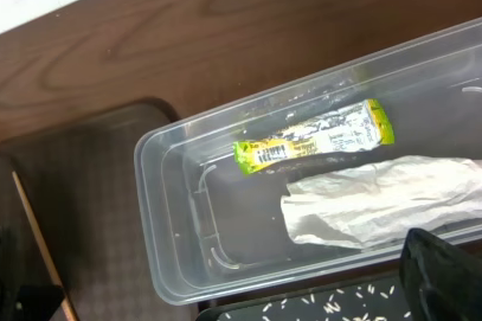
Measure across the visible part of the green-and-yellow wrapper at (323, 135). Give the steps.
Physical size ~ 13.6 cm
Endpoints: (234, 158), (389, 119)
Size in the image = sqrt((389 - 234)**2 + (158 - 119)**2) = 160 px
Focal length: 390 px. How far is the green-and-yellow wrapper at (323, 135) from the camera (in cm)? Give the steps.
Depth = focal length * physical size / size in the image = 390 * 13.6 / 160 = 33.1 cm
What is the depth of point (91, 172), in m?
0.445
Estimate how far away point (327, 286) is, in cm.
33.1
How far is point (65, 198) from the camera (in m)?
0.447
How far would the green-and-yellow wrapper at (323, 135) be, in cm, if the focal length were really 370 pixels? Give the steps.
Depth = focal length * physical size / size in the image = 370 * 13.6 / 160 = 31.4 cm
